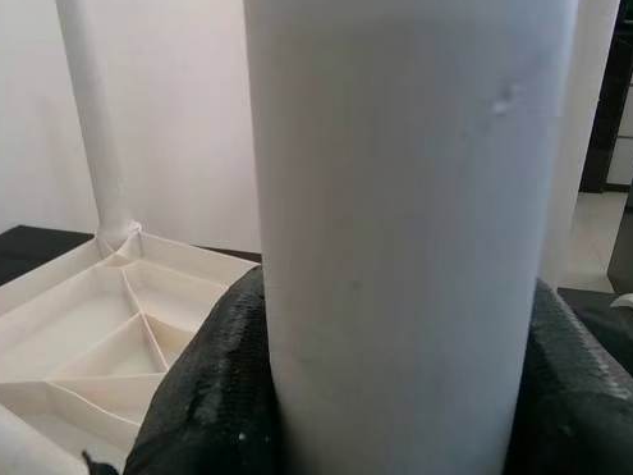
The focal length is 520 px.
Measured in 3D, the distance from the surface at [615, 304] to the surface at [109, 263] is 503 mm.
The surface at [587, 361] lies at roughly 61 mm from the camera.
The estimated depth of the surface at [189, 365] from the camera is 66 mm.
